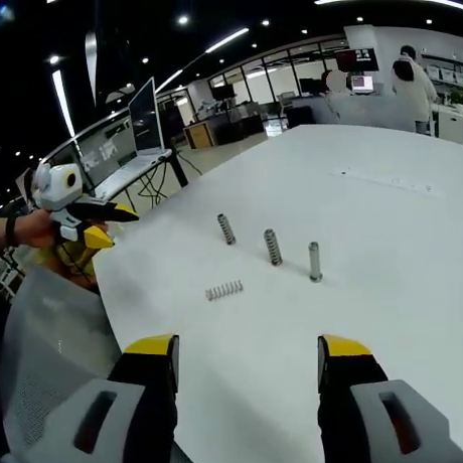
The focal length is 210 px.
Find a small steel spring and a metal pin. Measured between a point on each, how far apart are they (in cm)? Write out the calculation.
Small steel spring: at (220, 291), depth: about 30.1 cm
Metal pin: at (314, 256), depth: about 24.0 cm
Offset across the image: about 12.7 cm
Depth offset = 30.1 - 24.0 = 6.1 cm
Distance = sqrt(offset across the image^2 + depth offset^2) = sqrt(12.7^2 + 6.1^2) = 14.1 cm
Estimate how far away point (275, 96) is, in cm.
474.9
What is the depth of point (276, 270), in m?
0.30
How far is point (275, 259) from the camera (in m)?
0.30
